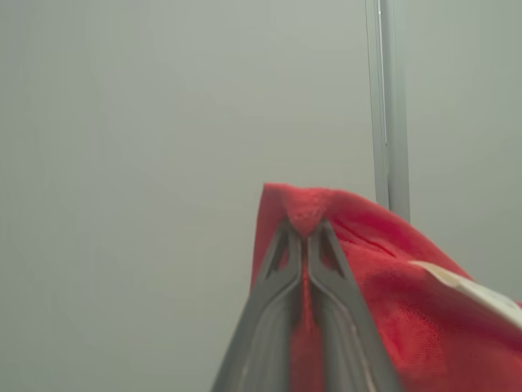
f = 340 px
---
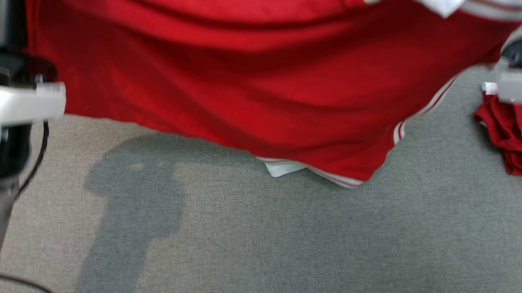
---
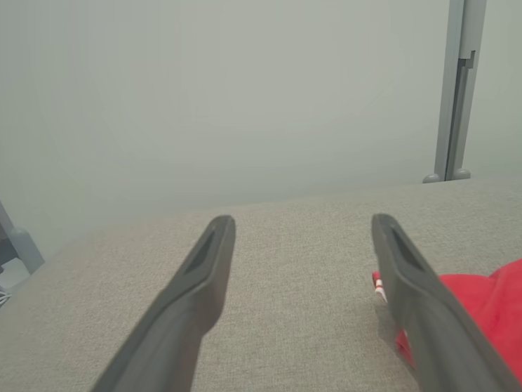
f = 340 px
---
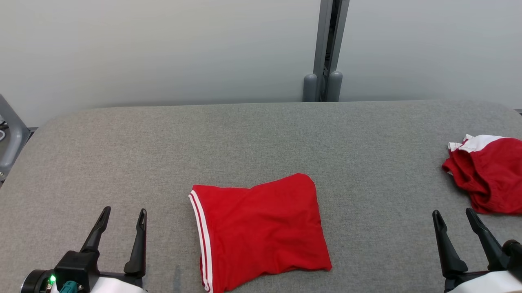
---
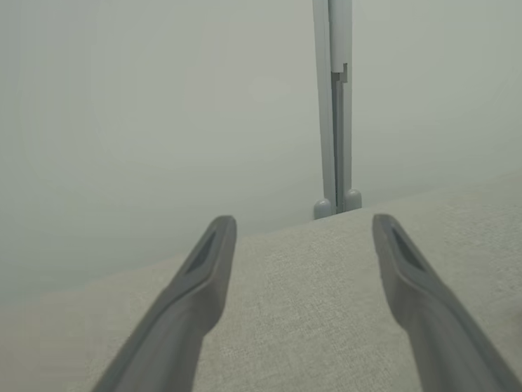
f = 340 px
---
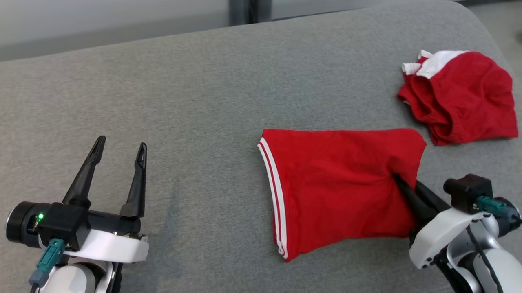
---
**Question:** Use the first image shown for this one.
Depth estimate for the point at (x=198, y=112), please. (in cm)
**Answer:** 45.8 cm.

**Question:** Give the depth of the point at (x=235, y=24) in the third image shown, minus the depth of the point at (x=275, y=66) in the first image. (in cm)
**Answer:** 16.6 cm.

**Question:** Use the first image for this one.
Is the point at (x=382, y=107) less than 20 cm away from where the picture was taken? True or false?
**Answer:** False.

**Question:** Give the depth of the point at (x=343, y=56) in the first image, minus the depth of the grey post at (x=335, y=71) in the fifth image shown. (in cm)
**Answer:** -14.3 cm.

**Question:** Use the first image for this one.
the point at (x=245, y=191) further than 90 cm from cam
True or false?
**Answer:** False.

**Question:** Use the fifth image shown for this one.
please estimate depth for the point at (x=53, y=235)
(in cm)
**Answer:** 58.8 cm.

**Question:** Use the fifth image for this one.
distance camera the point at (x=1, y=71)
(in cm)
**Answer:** 49.3 cm.

